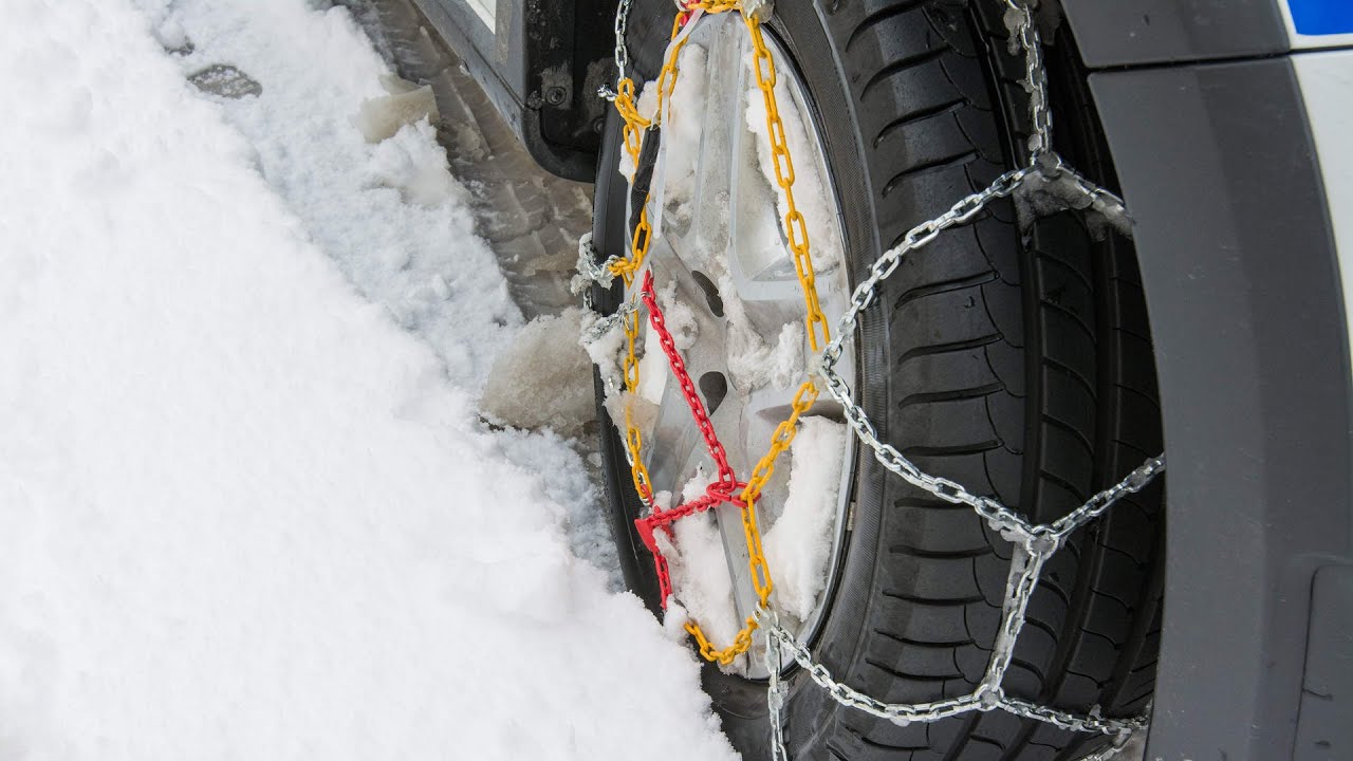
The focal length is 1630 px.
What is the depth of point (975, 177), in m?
0.813
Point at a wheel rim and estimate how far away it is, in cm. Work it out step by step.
Position in the image: (740, 290)
Endpoints: (729, 14), (757, 674)
Size in the image = √((757 − 729)² + (674 − 14)²) = 661 px
True size ≈ 41.5 cm
Depth = focal length × true size ÷ size in the image = 1630 × 41.5 ÷ 661 = 102.3 cm
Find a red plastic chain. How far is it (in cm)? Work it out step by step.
Position in the image: (714, 444)
Endpoints: (651, 271), (665, 607)
Size in the image = √((665 − 651)² + (607 − 271)²) = 336 px
True size ≈ 22.0 cm
Depth = focal length × true size ÷ size in the image = 1630 × 22.0 ÷ 336 = 106.7 cm
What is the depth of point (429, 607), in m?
1.124
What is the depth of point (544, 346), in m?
1.320
